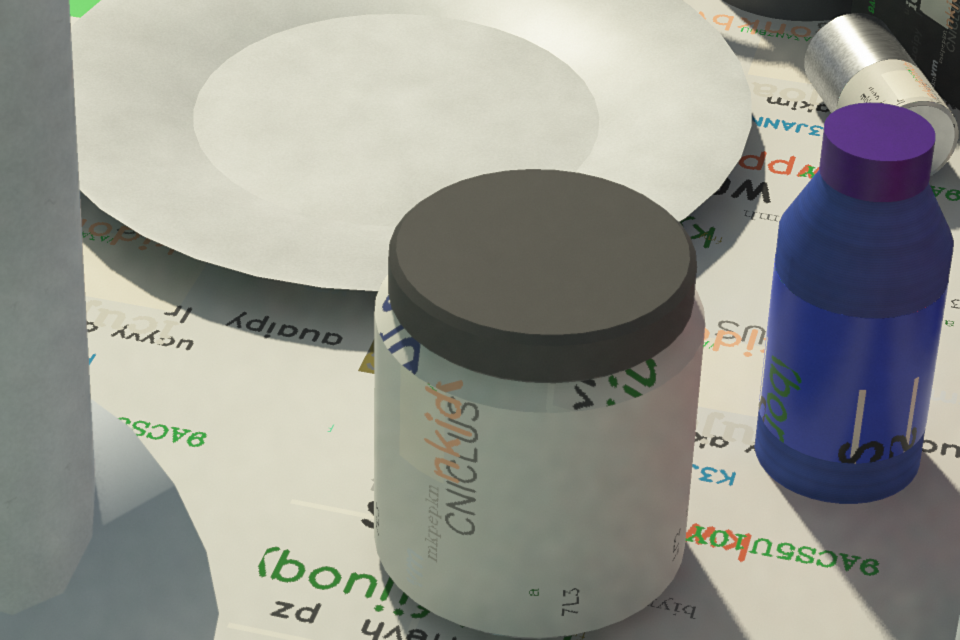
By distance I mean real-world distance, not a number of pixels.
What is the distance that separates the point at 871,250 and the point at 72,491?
0.286m

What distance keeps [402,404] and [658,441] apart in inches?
2.61

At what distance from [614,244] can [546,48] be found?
0.285 meters

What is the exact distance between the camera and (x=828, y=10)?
98.8 cm

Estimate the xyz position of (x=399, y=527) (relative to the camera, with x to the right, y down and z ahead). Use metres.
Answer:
(-0.021, 0.055, 0.706)

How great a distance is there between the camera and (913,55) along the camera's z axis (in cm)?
95.2

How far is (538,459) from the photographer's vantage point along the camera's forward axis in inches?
26.32

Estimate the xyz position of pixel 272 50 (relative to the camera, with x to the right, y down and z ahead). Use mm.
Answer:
(-74, -97, 954)

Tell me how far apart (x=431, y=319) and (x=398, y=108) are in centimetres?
27.2

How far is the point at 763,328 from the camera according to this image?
0.830 metres

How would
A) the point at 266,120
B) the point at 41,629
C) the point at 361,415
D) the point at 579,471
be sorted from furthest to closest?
1. the point at 266,120
2. the point at 361,415
3. the point at 579,471
4. the point at 41,629

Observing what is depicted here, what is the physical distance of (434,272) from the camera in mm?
673

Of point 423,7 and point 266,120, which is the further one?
point 423,7

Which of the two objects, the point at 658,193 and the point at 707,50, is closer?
the point at 658,193

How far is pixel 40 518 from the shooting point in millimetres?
495

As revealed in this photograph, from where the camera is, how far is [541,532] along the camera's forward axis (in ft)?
2.239

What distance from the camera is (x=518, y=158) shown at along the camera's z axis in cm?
89.9

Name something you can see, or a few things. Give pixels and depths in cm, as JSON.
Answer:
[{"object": "bottle", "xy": [856, 312], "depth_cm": 72.2}]
